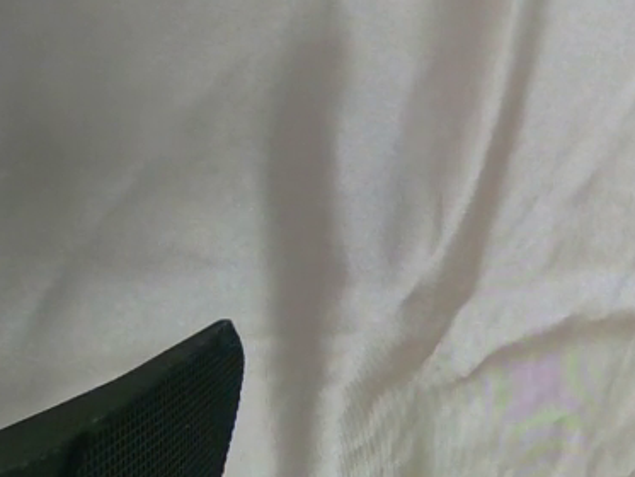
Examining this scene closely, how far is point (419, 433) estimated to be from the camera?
0.259 meters

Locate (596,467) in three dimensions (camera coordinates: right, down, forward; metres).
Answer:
(0.122, 0.101, 0.304)

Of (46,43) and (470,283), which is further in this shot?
(470,283)

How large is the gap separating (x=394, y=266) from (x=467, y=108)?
0.059m

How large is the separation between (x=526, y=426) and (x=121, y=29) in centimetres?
20.1

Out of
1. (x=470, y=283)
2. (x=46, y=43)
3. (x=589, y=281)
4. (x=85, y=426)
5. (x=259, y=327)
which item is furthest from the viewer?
(x=589, y=281)

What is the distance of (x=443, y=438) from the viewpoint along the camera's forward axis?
0.865 feet

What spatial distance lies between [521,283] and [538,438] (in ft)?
0.223

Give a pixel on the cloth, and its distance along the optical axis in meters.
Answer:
(320, 143), 0.223 meters

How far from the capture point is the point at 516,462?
0.282 metres

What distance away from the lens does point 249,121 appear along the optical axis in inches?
8.37

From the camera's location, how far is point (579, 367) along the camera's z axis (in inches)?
11.37

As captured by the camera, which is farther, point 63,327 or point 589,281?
point 589,281

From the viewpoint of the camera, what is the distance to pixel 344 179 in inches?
8.98

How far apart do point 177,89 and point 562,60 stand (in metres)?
0.138

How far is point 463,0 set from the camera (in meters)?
0.235

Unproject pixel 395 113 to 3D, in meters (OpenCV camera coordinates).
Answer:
(0.025, -0.039, 0.232)

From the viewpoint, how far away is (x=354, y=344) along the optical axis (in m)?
0.240
